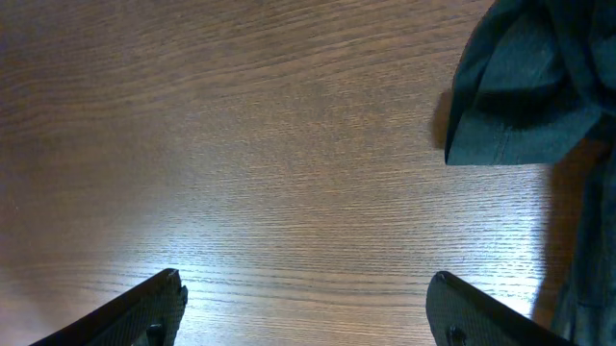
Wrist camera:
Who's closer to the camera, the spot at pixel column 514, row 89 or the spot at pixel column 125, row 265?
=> The spot at pixel column 514, row 89
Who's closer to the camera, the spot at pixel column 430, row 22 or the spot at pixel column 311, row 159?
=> The spot at pixel column 430, row 22
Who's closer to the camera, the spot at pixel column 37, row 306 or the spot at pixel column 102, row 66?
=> The spot at pixel column 102, row 66
